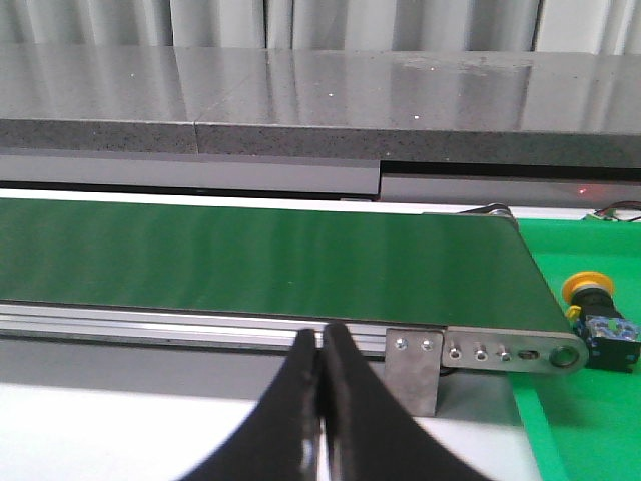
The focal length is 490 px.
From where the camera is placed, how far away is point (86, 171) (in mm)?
634

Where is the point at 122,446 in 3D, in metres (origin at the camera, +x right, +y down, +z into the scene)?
(-0.119, 0.132, 0.303)

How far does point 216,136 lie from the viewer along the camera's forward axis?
0.589m

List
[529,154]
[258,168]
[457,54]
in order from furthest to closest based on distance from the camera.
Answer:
1. [457,54]
2. [258,168]
3. [529,154]

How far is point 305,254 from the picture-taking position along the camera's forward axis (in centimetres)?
36.6

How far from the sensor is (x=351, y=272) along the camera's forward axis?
0.345 meters

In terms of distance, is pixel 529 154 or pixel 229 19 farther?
pixel 229 19

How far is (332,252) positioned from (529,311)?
139mm

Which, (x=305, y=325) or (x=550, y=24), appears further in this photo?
(x=550, y=24)

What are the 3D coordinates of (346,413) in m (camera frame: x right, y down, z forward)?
(0.004, 0.029, 0.078)

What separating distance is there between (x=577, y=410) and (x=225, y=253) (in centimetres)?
26.0

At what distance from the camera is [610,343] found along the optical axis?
34.5 centimetres

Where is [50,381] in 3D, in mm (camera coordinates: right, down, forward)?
(-188, 107, 351)

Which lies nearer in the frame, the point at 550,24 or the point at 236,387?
the point at 236,387

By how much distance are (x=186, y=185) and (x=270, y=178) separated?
109 millimetres

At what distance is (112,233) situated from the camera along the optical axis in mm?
394

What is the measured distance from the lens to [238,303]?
0.313 m

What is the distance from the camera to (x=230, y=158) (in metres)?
0.609

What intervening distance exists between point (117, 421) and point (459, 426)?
8.60 inches

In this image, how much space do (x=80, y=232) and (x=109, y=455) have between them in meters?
0.177

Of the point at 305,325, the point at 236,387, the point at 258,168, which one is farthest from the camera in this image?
the point at 258,168

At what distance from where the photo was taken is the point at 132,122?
0.591 metres

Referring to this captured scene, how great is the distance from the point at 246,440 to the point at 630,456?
311mm
